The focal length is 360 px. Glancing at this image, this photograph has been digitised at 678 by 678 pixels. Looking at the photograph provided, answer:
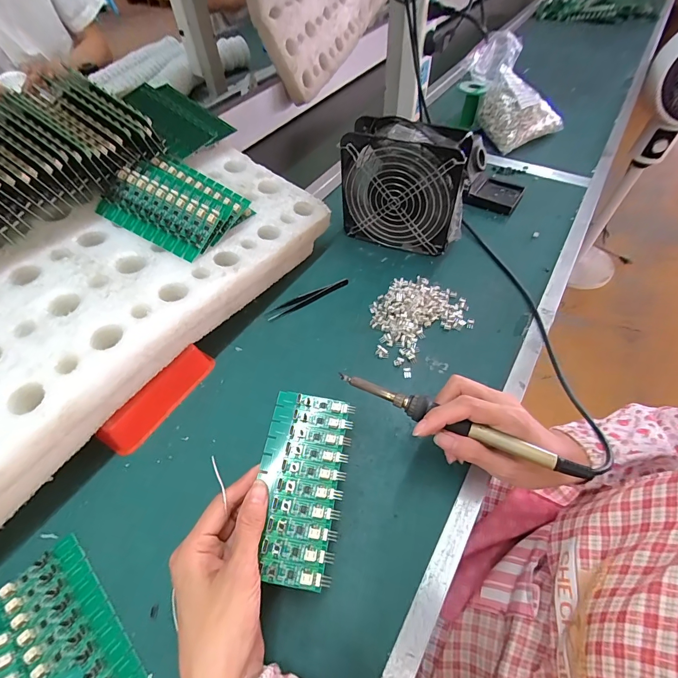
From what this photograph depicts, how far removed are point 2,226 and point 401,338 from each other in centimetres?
41.9

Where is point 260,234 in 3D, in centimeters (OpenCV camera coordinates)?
(-9.4, -12.5, 42.7)

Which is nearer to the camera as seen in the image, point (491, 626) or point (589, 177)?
point (491, 626)

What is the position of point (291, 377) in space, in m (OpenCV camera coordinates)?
(-0.053, 0.043, 0.398)

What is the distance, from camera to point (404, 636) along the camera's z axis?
26.2 centimetres

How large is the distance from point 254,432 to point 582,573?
0.294 meters

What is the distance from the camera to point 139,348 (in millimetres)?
317

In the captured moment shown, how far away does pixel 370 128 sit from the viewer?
0.453 metres

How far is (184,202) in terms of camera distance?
0.385 meters

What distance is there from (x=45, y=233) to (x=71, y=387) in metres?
0.199

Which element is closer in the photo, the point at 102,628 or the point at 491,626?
the point at 102,628

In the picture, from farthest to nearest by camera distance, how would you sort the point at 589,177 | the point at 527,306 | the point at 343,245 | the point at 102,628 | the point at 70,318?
the point at 589,177
the point at 343,245
the point at 527,306
the point at 70,318
the point at 102,628

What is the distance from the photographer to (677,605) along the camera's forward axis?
18.2 cm

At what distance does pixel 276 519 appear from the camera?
10.55 inches

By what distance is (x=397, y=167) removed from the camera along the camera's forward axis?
0.425 m

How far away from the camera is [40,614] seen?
0.277 metres

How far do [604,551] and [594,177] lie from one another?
0.605 m

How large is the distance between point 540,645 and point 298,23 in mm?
973

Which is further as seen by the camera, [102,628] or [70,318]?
[70,318]

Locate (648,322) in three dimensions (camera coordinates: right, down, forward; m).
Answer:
(1.188, -0.065, 1.371)

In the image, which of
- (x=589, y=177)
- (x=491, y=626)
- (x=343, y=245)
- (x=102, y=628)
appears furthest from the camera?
(x=589, y=177)

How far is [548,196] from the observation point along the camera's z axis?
58.1cm

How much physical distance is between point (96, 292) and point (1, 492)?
17.4 centimetres
